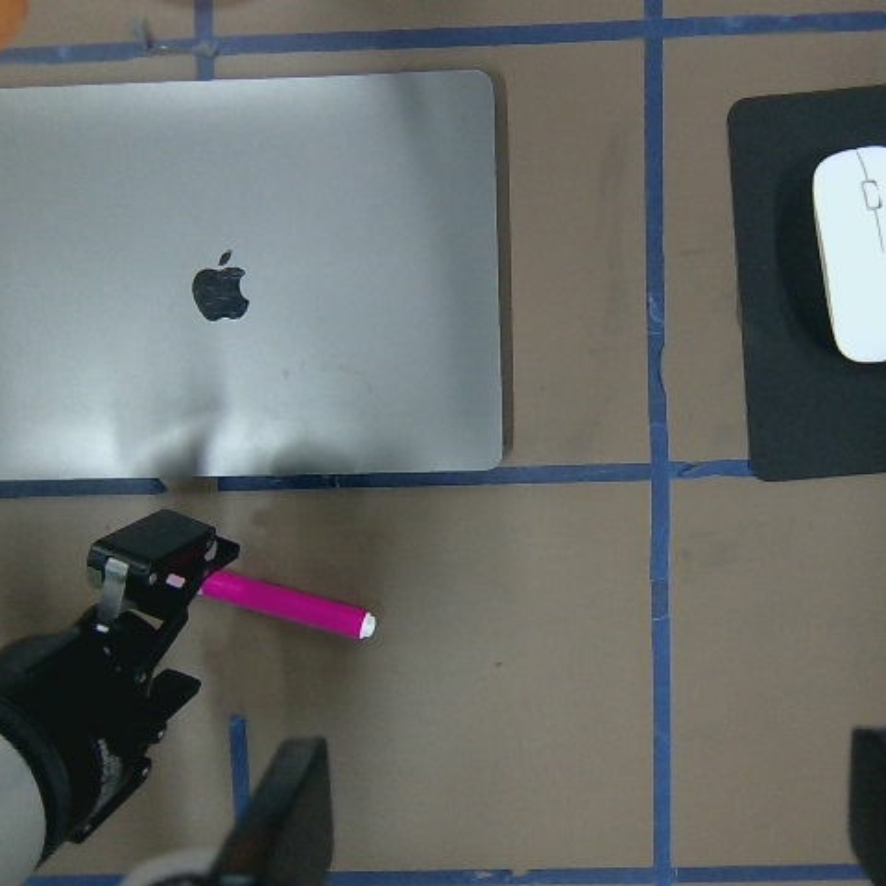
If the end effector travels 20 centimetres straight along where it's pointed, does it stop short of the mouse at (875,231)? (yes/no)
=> Yes.
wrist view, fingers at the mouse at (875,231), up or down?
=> In the gripper's camera frame, the direction toward the mouse at (875,231) is up.
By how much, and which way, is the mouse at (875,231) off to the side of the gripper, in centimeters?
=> The horizontal offset in the image from the tool tip to the mouse at (875,231) is 17.1 centimetres to the right.
